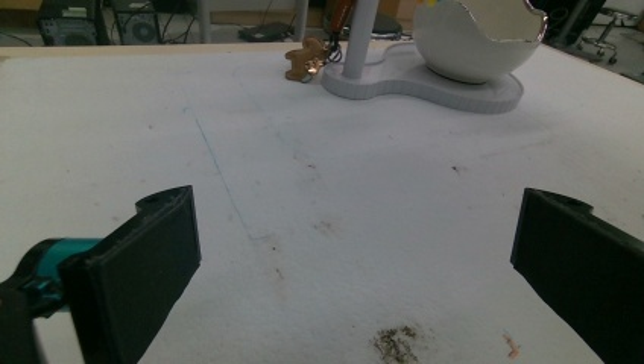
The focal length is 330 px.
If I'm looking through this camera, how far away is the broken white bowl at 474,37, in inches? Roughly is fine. 12
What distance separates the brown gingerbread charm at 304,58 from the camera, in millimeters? 337
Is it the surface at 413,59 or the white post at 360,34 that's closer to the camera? white post at 360,34
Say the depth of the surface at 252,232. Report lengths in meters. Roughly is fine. 0.18
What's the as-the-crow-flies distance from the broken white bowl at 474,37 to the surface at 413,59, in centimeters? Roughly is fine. 10
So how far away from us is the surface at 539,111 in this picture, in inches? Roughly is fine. 15
